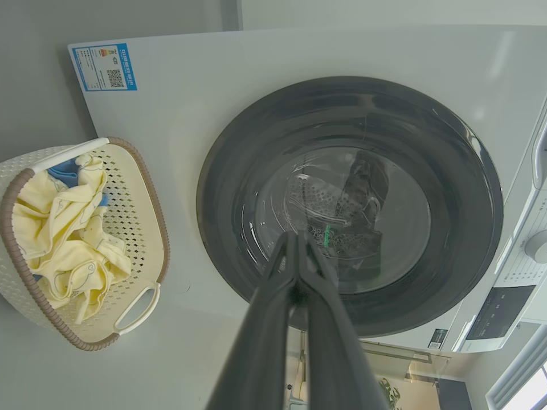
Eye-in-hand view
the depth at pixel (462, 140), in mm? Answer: 321 millimetres
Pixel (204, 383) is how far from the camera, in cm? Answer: 106 centimetres
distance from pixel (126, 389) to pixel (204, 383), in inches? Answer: 19 inches
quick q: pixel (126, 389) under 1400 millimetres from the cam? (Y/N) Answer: Y
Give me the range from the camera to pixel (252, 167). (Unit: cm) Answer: 43 centimetres
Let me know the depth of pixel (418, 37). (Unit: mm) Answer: 310 millimetres
